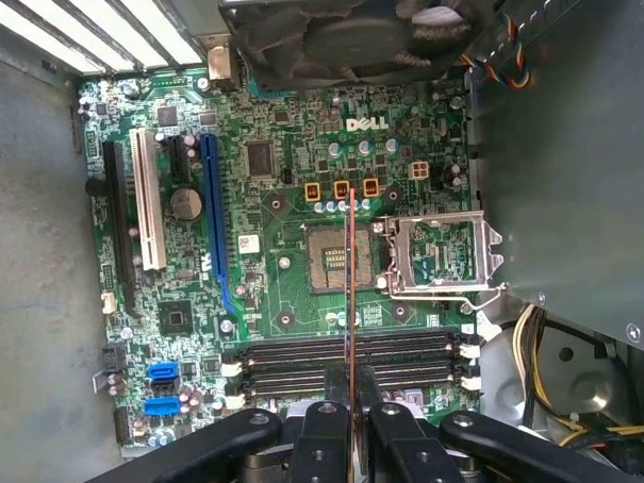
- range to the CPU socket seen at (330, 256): 10.7 inches
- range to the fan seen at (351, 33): 6.2 inches
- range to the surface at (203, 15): 7.8 inches
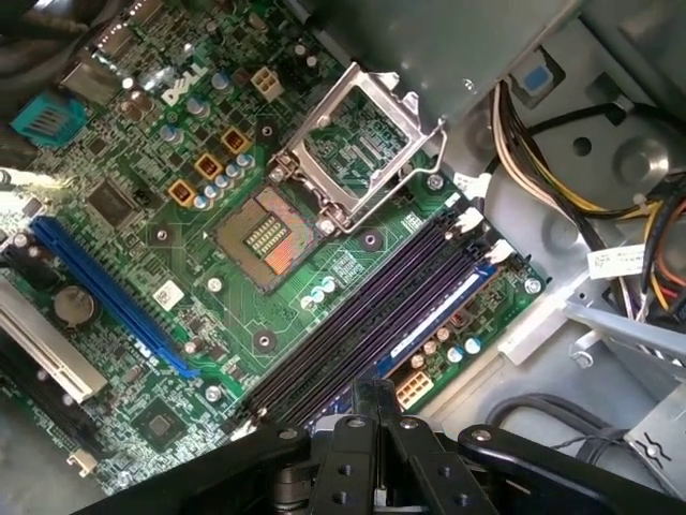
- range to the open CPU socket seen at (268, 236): 8.5 inches
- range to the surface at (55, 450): 8.7 inches
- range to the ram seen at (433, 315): 7.6 inches
